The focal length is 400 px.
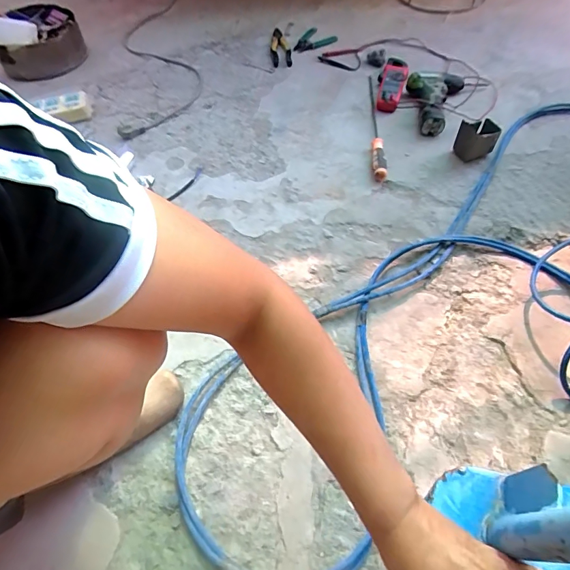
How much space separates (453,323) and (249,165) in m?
0.525

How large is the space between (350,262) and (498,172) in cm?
39.7

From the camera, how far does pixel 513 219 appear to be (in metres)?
0.765

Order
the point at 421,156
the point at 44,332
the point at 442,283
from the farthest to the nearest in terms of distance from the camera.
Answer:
the point at 421,156 > the point at 442,283 > the point at 44,332

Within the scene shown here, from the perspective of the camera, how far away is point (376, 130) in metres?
0.943

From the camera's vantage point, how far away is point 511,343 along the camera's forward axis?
2.053ft

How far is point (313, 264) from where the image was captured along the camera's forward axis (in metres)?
0.725

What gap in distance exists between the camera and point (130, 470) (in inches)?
21.75

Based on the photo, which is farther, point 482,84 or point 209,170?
point 482,84

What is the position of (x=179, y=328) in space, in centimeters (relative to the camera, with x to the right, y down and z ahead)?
(-7.1, 2.9, 26.8)

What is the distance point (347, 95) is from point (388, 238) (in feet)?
1.505

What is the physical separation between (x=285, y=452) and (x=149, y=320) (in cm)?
39.1

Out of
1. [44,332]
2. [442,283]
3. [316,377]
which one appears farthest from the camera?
[442,283]

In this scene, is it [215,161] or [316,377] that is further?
[215,161]

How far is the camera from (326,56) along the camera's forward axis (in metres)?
1.106

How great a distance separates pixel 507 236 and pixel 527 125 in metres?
0.336

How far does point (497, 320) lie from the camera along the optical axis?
650 mm

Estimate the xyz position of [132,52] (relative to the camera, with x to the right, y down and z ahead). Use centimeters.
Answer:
(-44.2, -67.4, 115.5)

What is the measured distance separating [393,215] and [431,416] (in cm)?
39.1

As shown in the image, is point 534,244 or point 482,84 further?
point 482,84

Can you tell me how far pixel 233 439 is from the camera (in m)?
0.571

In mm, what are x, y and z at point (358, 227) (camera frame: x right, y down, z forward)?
(144, -112, 772)

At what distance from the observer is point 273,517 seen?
0.515 m
